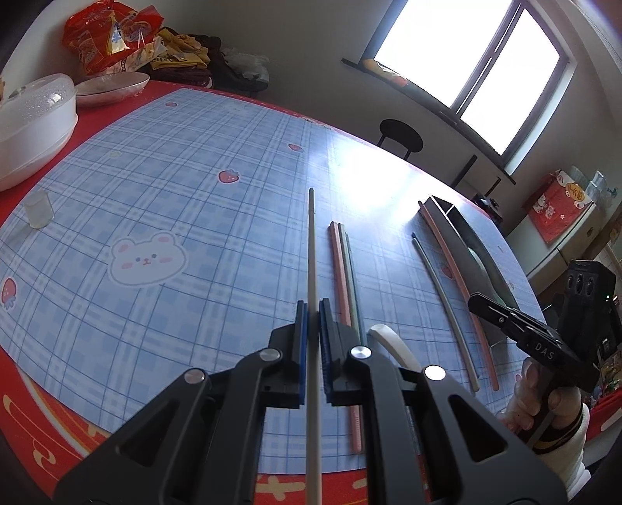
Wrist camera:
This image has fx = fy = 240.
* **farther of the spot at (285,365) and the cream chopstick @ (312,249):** The cream chopstick @ (312,249)
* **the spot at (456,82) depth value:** 102.0 cm
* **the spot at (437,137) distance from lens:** 120.0 cm
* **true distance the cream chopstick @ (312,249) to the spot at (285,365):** 9.3 cm
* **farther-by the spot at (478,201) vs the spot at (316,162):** 86.4 cm
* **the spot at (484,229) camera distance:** 56.3 cm
